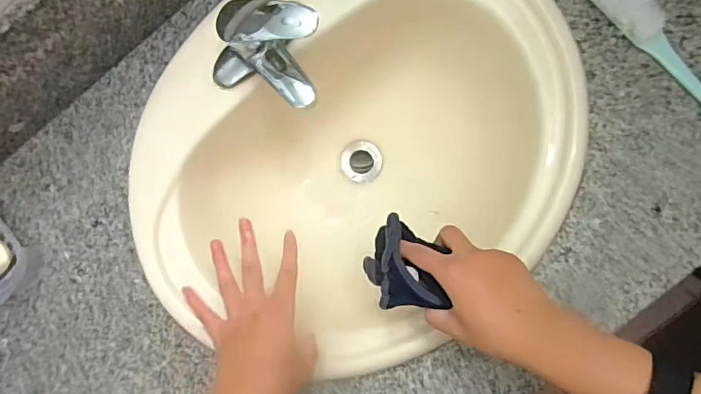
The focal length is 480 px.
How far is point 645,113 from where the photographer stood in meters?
0.493

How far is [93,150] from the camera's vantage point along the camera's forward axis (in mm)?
572

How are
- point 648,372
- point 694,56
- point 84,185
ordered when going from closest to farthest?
point 648,372 → point 694,56 → point 84,185

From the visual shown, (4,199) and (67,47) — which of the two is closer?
(67,47)

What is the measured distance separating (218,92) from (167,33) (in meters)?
0.109

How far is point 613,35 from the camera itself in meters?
0.500

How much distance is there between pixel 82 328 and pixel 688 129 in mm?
702

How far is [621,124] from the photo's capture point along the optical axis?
0.497m

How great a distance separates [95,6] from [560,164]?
505 millimetres

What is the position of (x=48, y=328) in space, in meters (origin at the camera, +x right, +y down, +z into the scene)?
(-0.356, 0.153, 0.573)

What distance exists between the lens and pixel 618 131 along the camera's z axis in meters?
0.498

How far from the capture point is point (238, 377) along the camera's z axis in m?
0.388

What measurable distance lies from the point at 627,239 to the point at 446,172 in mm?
220

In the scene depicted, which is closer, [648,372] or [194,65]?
[648,372]

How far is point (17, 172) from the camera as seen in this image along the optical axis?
587 millimetres

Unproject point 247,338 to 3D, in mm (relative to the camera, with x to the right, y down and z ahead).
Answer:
(-88, 119, 417)

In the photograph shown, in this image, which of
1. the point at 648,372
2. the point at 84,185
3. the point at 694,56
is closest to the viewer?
the point at 648,372

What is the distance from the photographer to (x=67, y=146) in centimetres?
57.7

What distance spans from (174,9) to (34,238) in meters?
0.323

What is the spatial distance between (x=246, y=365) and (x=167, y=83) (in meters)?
0.338

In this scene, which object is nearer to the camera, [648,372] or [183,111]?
[648,372]

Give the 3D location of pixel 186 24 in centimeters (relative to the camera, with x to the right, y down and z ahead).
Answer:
(-20.0, -21.1, 56.6)

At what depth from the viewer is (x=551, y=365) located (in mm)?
361
